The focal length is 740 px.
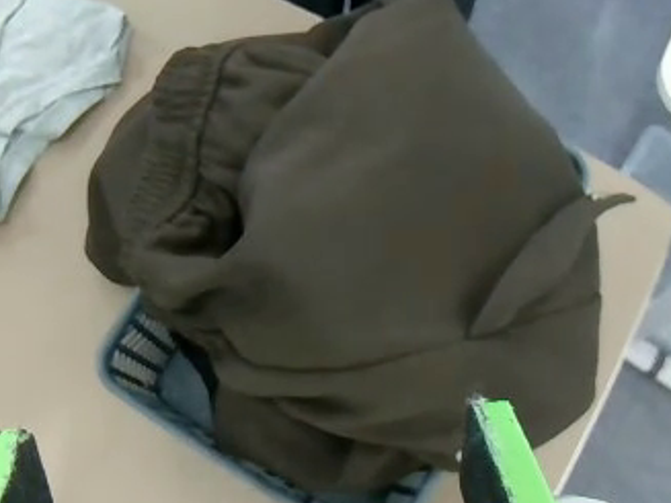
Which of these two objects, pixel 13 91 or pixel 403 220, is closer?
pixel 403 220

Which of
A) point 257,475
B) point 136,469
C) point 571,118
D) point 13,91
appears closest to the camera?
point 257,475

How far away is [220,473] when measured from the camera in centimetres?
55.1

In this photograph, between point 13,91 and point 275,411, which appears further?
point 13,91

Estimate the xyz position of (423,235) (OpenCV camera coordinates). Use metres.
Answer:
(0.044, -0.008, 0.373)

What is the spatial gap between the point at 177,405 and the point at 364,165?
288 mm

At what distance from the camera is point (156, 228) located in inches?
16.00

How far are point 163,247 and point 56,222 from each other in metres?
0.26

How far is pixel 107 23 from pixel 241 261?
40.1cm

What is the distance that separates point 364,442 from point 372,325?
0.11 meters

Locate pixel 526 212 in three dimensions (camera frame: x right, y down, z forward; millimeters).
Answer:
(105, -21, 401)

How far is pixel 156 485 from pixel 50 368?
0.13 m

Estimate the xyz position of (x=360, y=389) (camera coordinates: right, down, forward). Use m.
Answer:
(0.013, 0.070, 0.376)

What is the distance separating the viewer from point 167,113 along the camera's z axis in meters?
0.42

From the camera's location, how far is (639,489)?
4.649 feet

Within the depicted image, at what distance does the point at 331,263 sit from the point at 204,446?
0.16 meters

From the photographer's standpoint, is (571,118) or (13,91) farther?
(571,118)

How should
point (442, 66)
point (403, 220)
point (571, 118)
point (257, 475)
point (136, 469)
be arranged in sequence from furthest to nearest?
point (571, 118), point (136, 469), point (257, 475), point (442, 66), point (403, 220)

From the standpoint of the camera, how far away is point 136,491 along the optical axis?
1.785 ft

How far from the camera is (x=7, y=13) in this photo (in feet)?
2.14

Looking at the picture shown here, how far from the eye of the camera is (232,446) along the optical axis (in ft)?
1.49

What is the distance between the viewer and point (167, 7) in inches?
26.85

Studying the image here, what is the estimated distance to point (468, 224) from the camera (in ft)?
1.26
